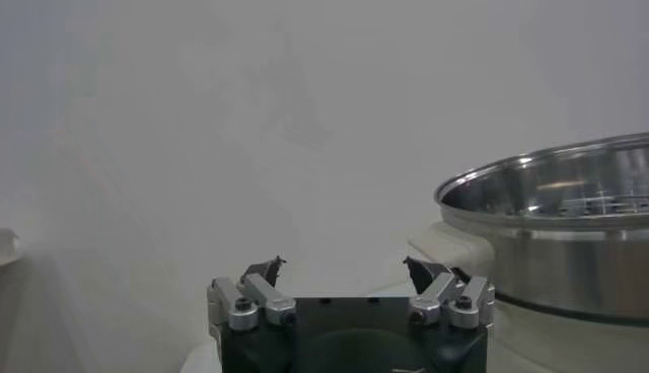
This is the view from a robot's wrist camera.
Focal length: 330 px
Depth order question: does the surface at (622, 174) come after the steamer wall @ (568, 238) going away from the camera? Yes.
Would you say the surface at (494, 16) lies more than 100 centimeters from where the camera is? No.
